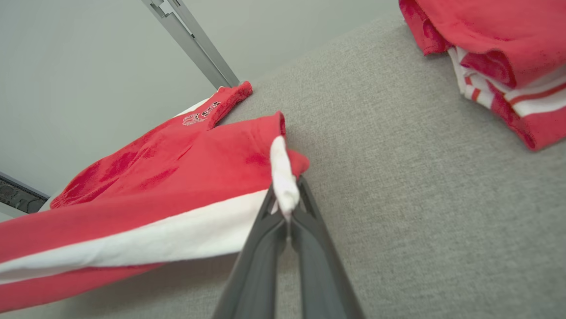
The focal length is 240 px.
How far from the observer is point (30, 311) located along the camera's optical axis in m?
0.255

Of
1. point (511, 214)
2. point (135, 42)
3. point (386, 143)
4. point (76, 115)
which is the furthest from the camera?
point (76, 115)

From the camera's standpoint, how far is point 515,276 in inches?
3.96

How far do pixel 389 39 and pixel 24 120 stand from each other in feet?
3.546

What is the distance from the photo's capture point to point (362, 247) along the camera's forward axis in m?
0.136

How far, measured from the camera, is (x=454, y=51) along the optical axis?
187mm

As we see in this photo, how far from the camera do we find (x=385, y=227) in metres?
0.136

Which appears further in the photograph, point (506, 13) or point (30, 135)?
point (30, 135)

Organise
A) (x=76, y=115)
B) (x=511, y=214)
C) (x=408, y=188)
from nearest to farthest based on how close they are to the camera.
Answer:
(x=511, y=214) → (x=408, y=188) → (x=76, y=115)

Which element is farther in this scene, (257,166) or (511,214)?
(257,166)

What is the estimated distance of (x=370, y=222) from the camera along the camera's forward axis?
0.142m

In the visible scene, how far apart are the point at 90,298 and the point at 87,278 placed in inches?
3.20

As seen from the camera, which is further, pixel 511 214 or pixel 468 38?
pixel 468 38

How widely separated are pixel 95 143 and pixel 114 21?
455 millimetres

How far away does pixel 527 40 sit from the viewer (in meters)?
0.113

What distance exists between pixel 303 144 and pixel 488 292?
0.477ft

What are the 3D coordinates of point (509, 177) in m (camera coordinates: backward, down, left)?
(-0.124, 0.009, -0.119)

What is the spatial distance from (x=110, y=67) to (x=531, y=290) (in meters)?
0.857

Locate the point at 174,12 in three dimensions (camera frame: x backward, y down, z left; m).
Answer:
(-0.565, -0.346, 0.255)

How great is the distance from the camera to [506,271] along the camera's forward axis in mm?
103

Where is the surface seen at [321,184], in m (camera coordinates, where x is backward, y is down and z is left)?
(-0.174, 0.018, -0.028)

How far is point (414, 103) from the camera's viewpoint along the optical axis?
0.181m

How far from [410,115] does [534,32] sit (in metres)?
0.075
